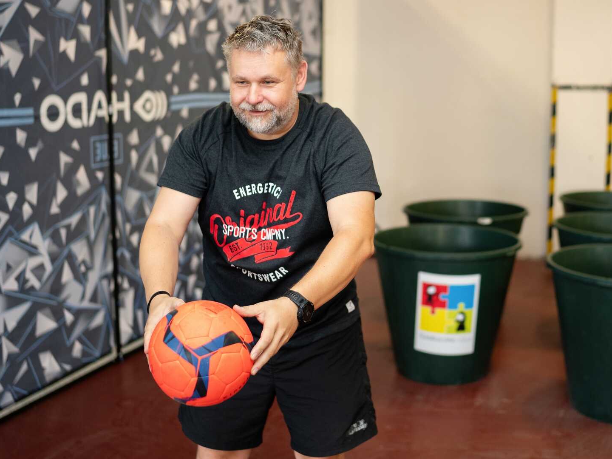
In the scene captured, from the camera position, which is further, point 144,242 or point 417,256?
point 417,256

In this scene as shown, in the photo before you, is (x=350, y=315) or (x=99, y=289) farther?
(x=99, y=289)

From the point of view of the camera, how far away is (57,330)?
3761mm

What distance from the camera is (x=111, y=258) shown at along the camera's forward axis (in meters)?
4.11

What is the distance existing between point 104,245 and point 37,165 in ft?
2.18

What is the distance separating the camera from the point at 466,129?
654 centimetres

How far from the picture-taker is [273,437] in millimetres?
3392

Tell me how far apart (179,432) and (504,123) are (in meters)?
4.20

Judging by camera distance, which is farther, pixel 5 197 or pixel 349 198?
pixel 5 197

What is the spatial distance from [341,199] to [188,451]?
1.77 m

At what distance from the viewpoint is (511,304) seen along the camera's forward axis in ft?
17.5

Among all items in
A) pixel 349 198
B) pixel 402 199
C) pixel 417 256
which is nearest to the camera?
pixel 349 198

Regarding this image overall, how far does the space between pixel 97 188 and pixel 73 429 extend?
121cm

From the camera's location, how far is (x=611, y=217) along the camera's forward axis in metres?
4.71

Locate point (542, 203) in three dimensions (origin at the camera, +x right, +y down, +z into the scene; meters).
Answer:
(2.05, -0.23, 6.45)

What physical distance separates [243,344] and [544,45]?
5.22 metres

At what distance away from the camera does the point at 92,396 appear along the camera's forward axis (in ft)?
12.5

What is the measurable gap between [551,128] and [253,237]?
4.77m

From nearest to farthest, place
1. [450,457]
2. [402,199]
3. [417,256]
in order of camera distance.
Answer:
[450,457] < [417,256] < [402,199]

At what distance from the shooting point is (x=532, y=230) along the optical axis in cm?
655

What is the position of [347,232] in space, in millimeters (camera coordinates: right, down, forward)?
(108, 7, 1968)

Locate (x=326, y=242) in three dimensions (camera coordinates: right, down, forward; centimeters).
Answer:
(6, 4, 216)

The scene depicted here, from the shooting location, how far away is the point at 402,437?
3.40 meters
